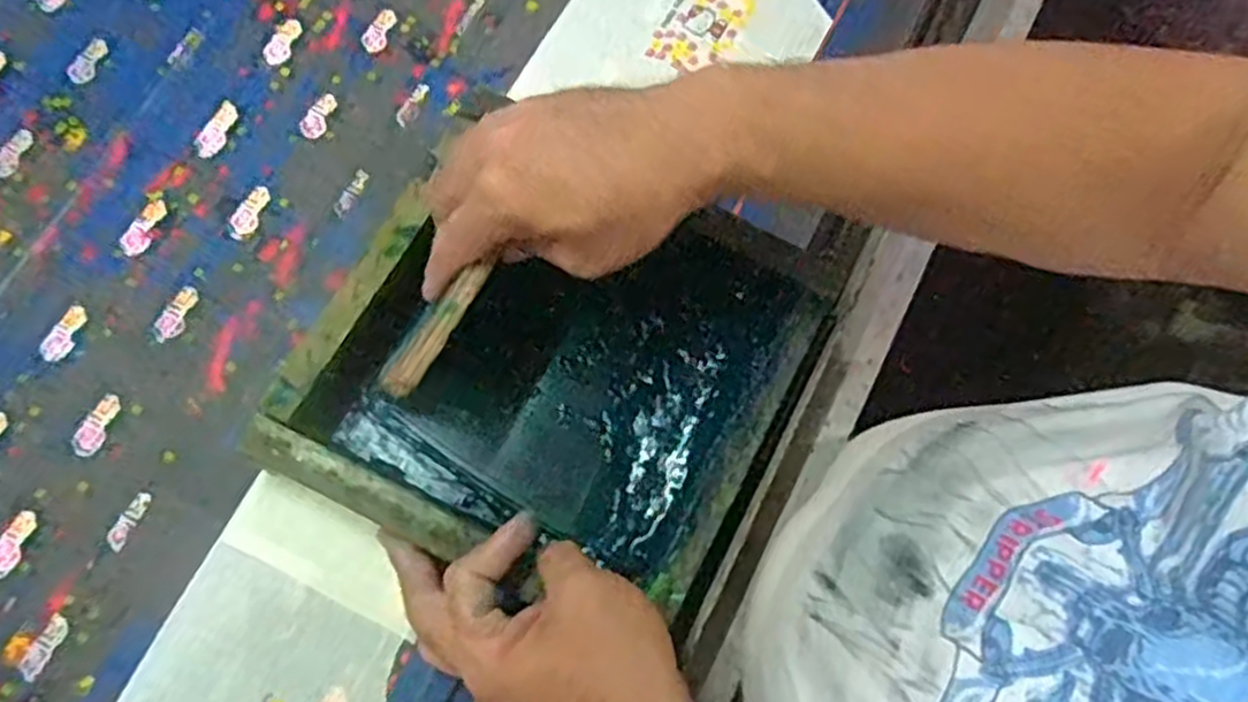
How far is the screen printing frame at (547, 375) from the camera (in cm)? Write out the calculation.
Edge pixels: (310, 336), (738, 523)
Real size ≈ 27.1 cm
Apparent size = √((738 - 310)² + (523 - 336)²) = 467 px
Focal length ≈ 830 px
Distance from the camera = focal length × real size / apparent size = 830 × 27.1 / 467 = 48.2 cm
